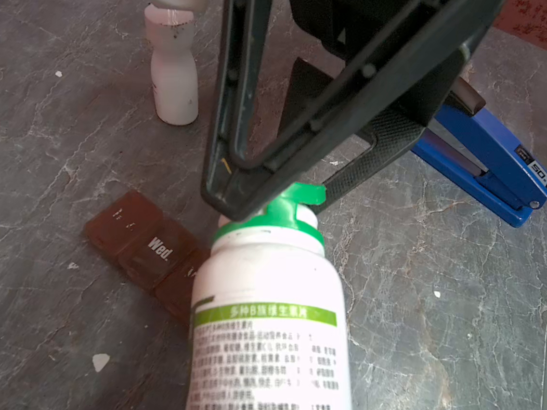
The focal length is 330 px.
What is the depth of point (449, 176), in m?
0.286
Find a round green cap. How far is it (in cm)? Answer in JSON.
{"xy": [278, 213], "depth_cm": 9.9}
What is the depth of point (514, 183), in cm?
25.7
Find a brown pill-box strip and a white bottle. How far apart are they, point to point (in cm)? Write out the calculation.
Brown pill-box strip: at (143, 241), depth: about 18.8 cm
White bottle: at (169, 25), depth: about 20.9 cm
Difference across the image: about 13.1 cm
Depth difference = 20.9 - 18.8 = 2.1 cm
Total distance = sqrt(difference across the image^2 + depth difference^2) = sqrt(13.1^2 + 2.1^2) = 13.3 cm
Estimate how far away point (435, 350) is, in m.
0.207
